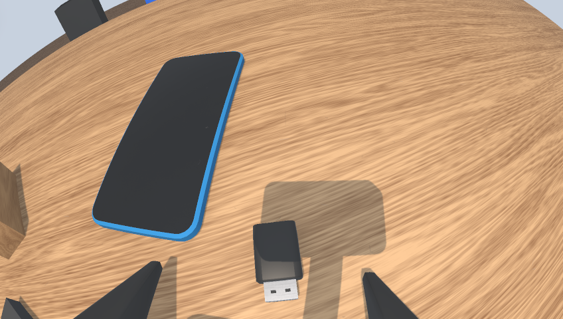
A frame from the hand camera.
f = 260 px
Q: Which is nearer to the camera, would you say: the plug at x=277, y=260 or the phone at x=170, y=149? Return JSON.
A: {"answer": "plug"}
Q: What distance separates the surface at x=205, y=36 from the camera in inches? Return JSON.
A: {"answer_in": 9.5}
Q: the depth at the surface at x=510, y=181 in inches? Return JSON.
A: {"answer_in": 4.8}
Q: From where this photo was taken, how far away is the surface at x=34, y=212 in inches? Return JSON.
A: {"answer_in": 5.3}
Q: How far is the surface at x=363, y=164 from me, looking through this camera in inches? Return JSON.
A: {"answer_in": 5.5}
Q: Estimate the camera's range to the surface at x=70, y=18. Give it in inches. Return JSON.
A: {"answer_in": 42.0}
